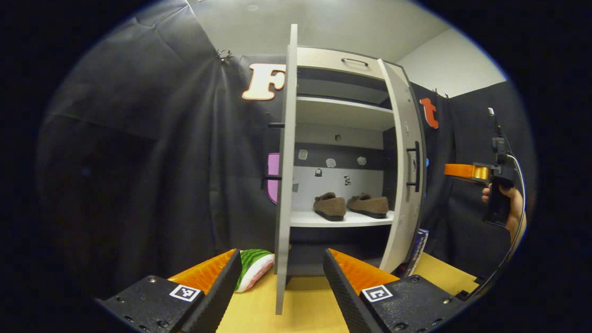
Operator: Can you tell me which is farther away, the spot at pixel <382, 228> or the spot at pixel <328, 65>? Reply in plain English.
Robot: The spot at pixel <382, 228>, it's more distant.
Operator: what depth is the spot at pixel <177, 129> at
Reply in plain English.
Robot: About 0.530 meters from the camera.
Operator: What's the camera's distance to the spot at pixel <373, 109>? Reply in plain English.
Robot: Approximately 0.551 meters.
